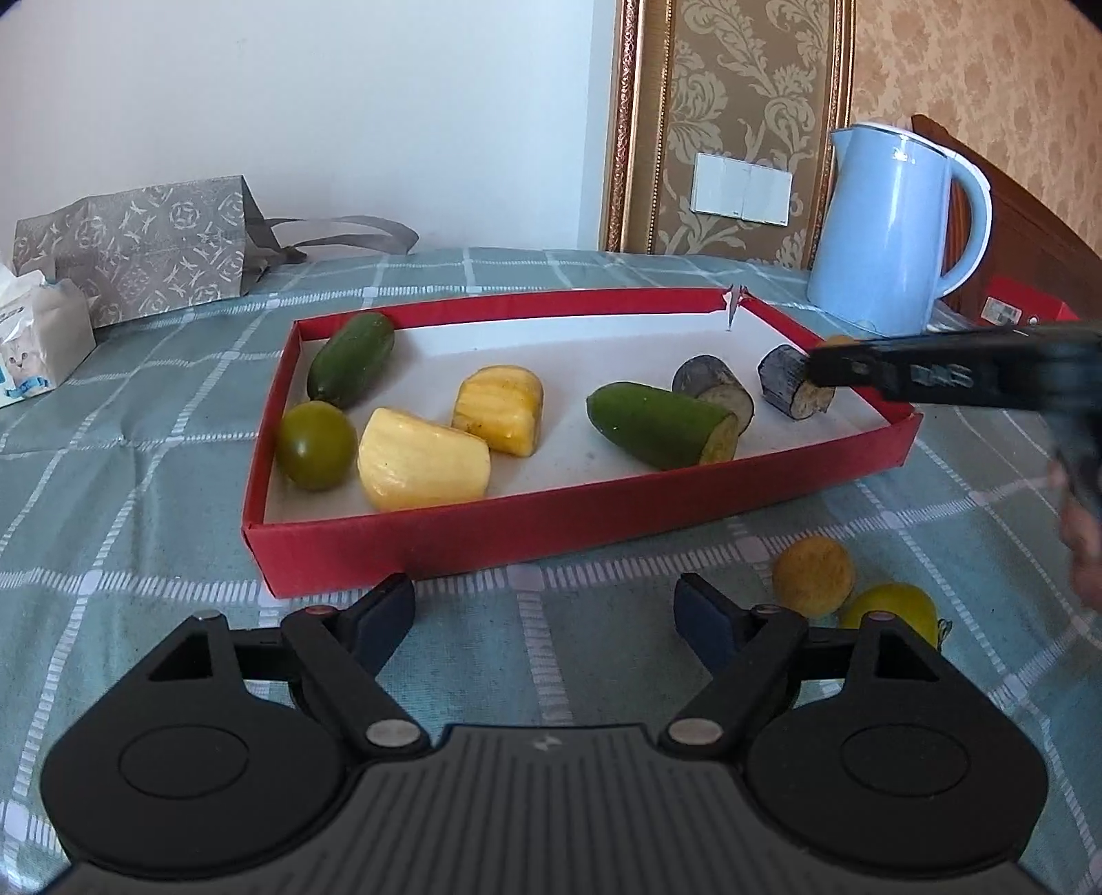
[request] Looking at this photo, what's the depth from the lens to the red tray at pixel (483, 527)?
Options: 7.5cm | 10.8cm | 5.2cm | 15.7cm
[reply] 15.7cm
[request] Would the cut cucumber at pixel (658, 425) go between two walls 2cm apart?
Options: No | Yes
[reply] No
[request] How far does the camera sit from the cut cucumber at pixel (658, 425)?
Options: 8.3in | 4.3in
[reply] 8.3in
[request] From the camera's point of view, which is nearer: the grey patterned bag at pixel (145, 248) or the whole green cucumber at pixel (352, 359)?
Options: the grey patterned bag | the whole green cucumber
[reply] the whole green cucumber
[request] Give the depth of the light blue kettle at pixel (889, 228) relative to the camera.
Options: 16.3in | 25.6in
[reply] 16.3in
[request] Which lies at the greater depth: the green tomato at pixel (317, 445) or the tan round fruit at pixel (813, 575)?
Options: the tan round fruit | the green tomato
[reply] the green tomato
